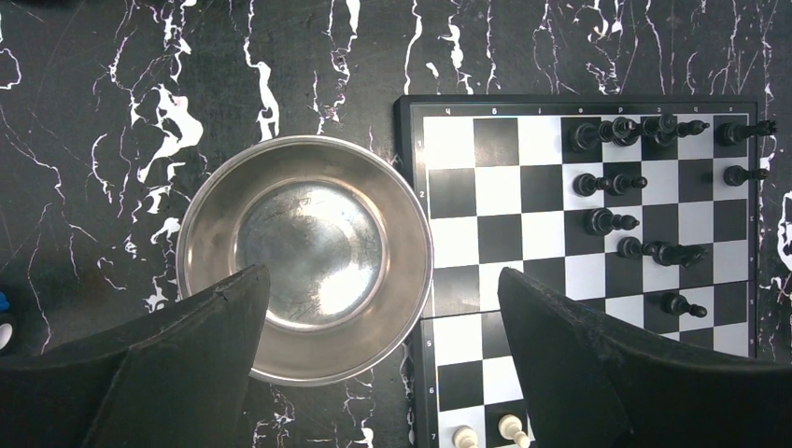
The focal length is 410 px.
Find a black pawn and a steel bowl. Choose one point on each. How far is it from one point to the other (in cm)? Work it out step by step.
Black pawn: at (738, 175), depth ≈ 29.5 cm
Steel bowl: at (304, 207), depth ≈ 25.4 cm
Offset in the image plane ≈ 31.2 cm
Depth offset = 29.5 - 25.4 = 4.1 cm
Total distance = √(offset in the image plane² + depth offset²) = √(31.2² + 4.1²) = 31.5 cm
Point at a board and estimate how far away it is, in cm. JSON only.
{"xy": [490, 163], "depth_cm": 26.4}
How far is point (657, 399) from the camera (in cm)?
6.2
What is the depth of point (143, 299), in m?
0.243
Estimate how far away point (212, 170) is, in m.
0.247
